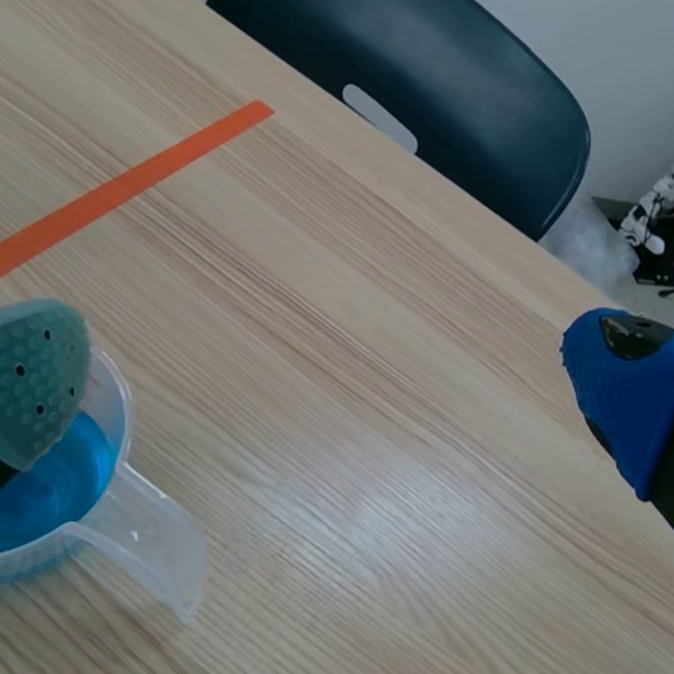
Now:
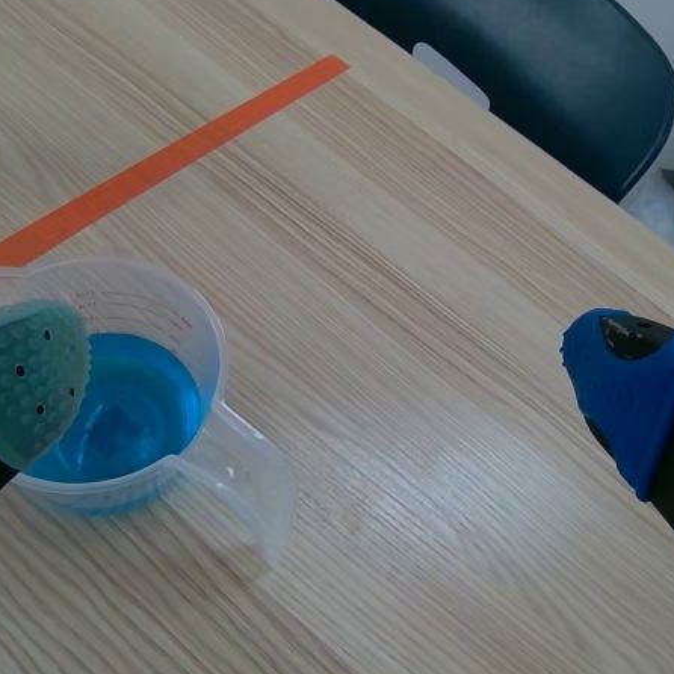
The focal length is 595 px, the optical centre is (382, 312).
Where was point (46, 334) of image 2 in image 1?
on the gripper
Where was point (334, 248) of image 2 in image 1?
[257, 294]
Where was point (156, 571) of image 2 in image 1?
[65, 637]
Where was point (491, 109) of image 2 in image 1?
[418, 152]
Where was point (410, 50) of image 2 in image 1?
[338, 93]
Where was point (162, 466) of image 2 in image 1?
[63, 532]
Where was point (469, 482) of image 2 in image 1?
[390, 525]
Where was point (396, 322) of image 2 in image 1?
[318, 367]
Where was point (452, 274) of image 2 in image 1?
[375, 316]
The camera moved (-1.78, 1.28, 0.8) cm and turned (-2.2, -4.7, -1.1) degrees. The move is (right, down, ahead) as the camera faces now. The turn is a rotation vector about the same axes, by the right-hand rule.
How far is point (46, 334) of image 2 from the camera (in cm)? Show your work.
Same point in image 1: it moves with the camera, so can't triangulate
Depth ≈ 9.9 cm
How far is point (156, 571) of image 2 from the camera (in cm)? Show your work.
Same point in image 1: (65, 637)
Lens distortion: too large to triangulate
Depth ≈ 25.6 cm
